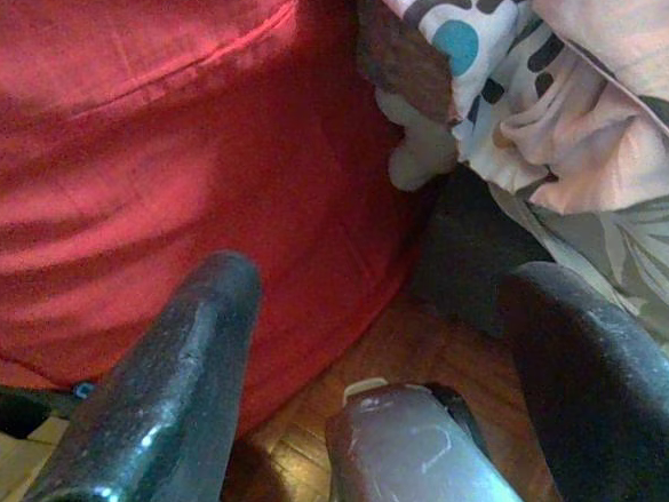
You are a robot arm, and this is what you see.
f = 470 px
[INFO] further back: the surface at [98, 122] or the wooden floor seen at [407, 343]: the wooden floor seen at [407, 343]
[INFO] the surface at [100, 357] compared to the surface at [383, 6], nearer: the surface at [383, 6]
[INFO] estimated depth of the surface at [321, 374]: 22.5 inches
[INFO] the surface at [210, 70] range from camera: 8.3 inches
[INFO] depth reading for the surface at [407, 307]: 24.1 inches
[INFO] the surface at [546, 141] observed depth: 10.0 inches
